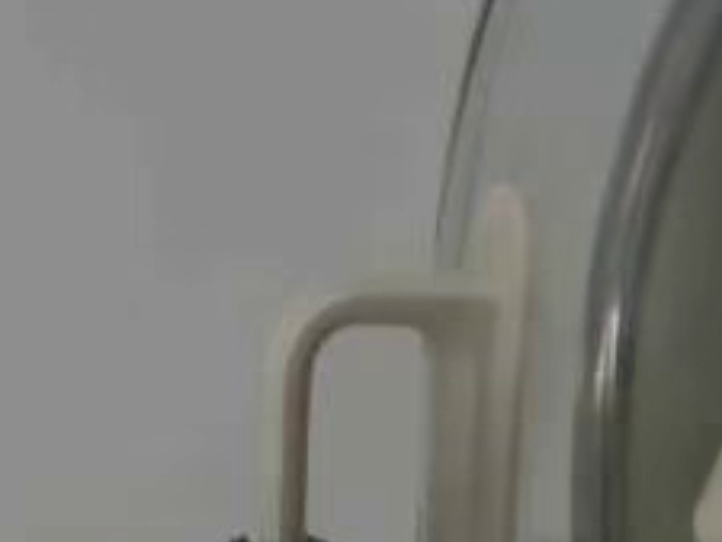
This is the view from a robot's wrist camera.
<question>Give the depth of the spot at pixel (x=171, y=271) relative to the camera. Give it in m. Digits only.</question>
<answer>0.496</answer>
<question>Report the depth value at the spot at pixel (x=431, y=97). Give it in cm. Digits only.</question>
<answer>50.9</answer>
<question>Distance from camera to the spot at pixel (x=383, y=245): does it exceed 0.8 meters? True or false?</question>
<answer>False.</answer>
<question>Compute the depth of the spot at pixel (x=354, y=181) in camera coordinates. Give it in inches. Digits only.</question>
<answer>19.9</answer>
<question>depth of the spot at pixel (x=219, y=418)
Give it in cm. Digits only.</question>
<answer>50.2</answer>
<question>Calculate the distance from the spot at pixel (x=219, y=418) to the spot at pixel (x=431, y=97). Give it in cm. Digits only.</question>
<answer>18.2</answer>
